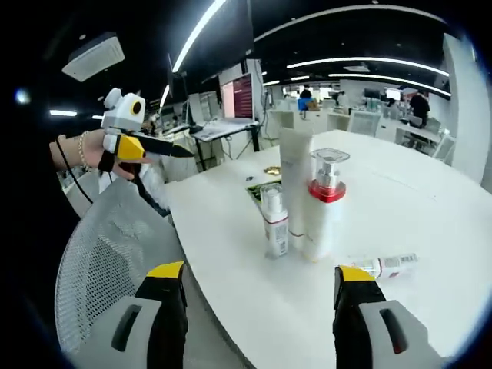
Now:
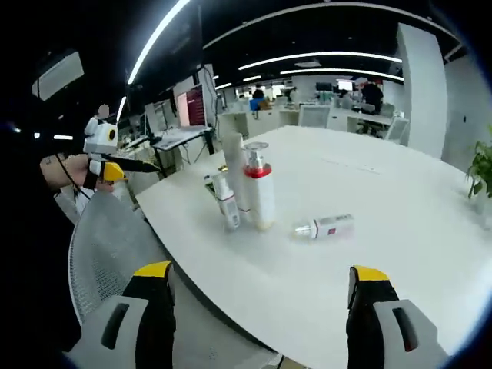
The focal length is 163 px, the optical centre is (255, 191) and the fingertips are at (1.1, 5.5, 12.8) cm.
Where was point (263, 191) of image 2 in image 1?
[330, 220]
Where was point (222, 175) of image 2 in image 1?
[276, 190]
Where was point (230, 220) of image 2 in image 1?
[275, 245]
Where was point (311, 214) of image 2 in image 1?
[372, 246]
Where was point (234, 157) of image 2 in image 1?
[295, 164]
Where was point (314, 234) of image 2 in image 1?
[376, 276]
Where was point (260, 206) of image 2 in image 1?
[321, 236]
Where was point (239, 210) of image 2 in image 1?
[289, 234]
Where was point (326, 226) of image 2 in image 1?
[390, 269]
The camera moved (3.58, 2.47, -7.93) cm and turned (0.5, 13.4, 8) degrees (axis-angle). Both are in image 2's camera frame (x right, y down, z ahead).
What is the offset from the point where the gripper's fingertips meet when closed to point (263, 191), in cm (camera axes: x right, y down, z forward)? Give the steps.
Match in image 1: (330, 220)
Lens distortion: too large to triangulate
Estimated depth ~ 27.1 cm
Right of the camera = (x - centre x) * depth / focal length = (263 - 255) * 27.1 / 163 = 1.3 cm
Down from the camera = (y - centre y) * depth / focal length = (191 - 191) * 27.1 / 163 = 0.0 cm
From the fingertips = (right, down, depth) - fingertips = (1.3, 0.0, 27.1) - (1.1, 5.5, 12.8) = (0.2, -5.5, 14.3) cm
Is that point where the fingertips would close? no
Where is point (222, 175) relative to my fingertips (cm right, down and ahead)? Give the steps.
Match in image 1: (276, 190)
Lens distortion: small
With the camera's turn undone = (276, 190) rotated by (-0.5, -13.4, -8) degrees = (238, 191)
Parallax in x = 238 - 222 = 16 px
Pixels from centre = 238 - 255 = -17 px
Depth = (focal length * move right - pixels from centre * move ahead) / parallax = (163 * 3.58 - (-17) * (-7.93)) / 16 = (583.54 - 134.81) / 16 = 448.73 / 16 = 28.0 cm
Right of the camera ~ -5.8 cm
Down from the camera ~ -2.9 cm
From the fingertips = (right, down, depth) - fingertips = (-5.8, -2.9, 28.0) - (1.1, 5.5, 12.8) = (-6.9, -8.4, 15.2) cm
Is that point where the fingertips would close? no
